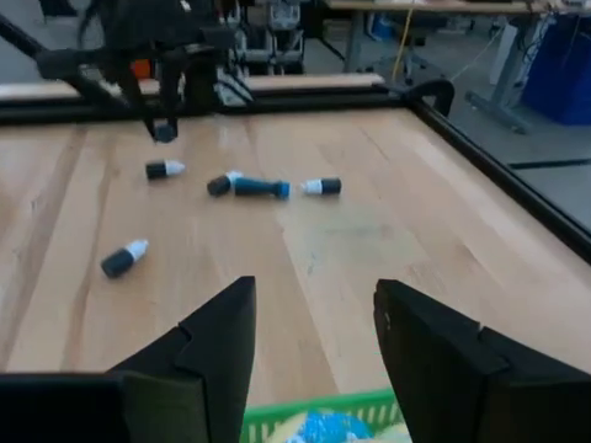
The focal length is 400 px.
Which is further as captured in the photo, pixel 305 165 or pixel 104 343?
pixel 305 165

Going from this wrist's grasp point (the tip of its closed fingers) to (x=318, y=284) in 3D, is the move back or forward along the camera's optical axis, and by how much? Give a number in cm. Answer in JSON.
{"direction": "forward", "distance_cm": 26.1}

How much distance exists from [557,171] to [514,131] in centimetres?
51.8

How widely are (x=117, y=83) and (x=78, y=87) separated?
259 millimetres

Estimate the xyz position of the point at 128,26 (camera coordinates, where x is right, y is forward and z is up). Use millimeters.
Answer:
(-135, 314, 157)

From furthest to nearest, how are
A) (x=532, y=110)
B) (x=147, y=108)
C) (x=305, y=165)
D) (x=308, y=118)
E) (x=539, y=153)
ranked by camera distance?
(x=532, y=110)
(x=539, y=153)
(x=308, y=118)
(x=305, y=165)
(x=147, y=108)

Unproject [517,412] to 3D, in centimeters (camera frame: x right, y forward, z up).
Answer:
(2.9, 5.4, -2.5)

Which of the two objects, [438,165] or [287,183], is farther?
[438,165]

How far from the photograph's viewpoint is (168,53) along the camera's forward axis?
14.02 inches

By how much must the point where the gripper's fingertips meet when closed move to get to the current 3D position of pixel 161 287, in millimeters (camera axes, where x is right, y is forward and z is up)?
(-125, 243, -40)

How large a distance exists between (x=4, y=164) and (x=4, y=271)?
0.703 feet

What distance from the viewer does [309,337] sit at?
1.057 feet

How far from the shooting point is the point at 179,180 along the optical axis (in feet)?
1.611

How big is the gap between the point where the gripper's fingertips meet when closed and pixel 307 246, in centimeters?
30.0

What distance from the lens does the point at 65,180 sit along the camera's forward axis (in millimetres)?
473

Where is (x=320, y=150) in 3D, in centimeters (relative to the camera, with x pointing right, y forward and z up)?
(3.5, 57.8, 10.2)

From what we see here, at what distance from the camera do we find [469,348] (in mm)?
67

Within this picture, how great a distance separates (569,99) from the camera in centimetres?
277.4

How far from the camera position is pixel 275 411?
0.217 metres

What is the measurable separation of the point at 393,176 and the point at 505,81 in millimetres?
2931

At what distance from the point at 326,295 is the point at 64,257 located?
25.2 cm

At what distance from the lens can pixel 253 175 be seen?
514 mm

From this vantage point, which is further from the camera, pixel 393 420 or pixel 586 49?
pixel 586 49

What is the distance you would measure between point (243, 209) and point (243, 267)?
3.63 inches

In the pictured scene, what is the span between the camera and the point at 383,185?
0.516 m

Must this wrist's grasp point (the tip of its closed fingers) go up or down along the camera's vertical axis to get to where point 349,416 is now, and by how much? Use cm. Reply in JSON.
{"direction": "down", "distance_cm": 8.6}

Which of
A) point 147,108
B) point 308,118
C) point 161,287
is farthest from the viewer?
point 308,118
